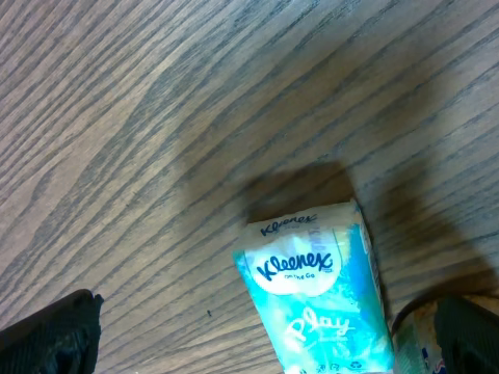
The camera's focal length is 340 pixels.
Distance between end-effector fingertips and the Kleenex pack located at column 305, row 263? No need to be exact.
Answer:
4 centimetres
